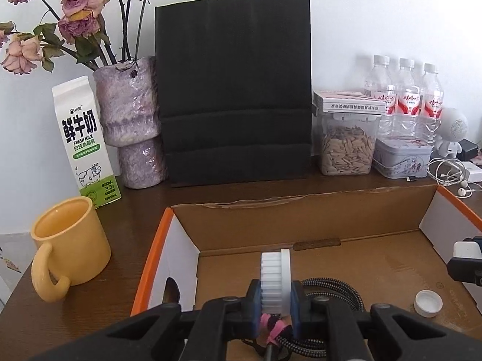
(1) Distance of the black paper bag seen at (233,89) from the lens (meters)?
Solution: Approx. 0.405 meters.
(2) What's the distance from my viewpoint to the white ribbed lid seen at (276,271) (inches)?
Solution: Approx. 5.7 inches.
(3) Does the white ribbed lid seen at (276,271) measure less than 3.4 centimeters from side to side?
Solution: Yes.
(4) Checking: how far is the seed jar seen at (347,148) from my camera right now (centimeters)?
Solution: Approx. 46.5 centimeters.
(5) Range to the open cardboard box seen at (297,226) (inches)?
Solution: Approx. 12.4 inches.
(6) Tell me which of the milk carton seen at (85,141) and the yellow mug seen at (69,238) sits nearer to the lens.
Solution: The yellow mug.
